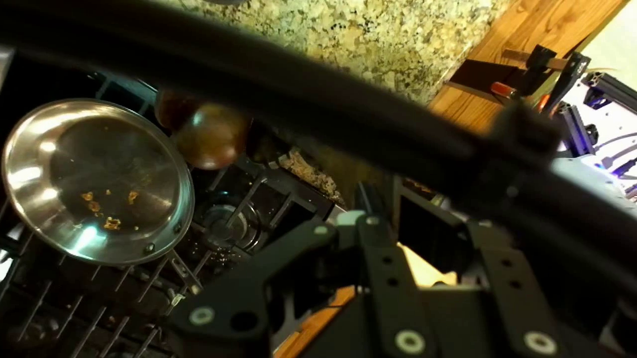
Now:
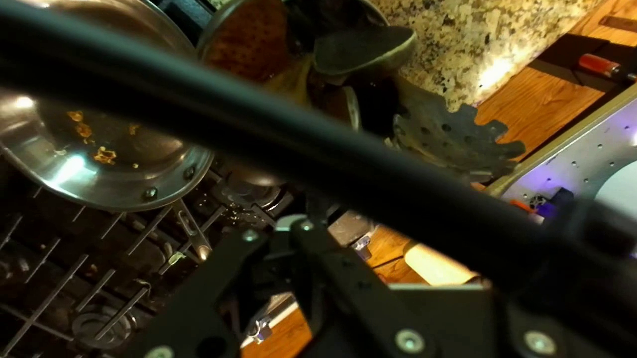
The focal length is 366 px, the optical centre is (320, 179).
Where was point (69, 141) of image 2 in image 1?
[84, 217]
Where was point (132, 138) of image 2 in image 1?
[131, 207]
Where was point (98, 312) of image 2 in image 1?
[119, 357]
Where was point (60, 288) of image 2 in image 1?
[86, 338]
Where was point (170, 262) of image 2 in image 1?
[173, 304]
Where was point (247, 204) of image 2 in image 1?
[230, 246]
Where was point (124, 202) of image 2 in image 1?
[129, 257]
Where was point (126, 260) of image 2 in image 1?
[137, 308]
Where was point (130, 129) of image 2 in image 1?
[129, 200]
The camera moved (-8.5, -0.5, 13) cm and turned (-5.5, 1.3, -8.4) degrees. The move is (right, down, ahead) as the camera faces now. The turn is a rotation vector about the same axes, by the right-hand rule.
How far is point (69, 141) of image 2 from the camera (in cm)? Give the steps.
Match in image 1: (84, 217)
Lens distortion: small
Corrected for the turn = (84, 217) rotated by (5.5, -1.3, 8.4) degrees = (72, 146)
Parallax in y = 146 - 141 = 5 px, too small to triangulate
Depth: about 48.1 cm
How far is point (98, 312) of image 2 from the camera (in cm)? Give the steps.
Match in image 1: (119, 357)
Lens distortion: small
Corrected for the turn = (119, 357) rotated by (5.5, -1.3, 8.4) degrees = (95, 287)
Parallax in y = 287 - 312 = -25 px
Pixels from centre = 287 - 179 = 108 px
Depth = (focal length * move down - pixels from centre * move ahead) / parallax = (366 * (-0.5) - 108 * 13) / (-25) = (-183 - 1404) / (-25) = -1587 / (-25) = 63.5 cm
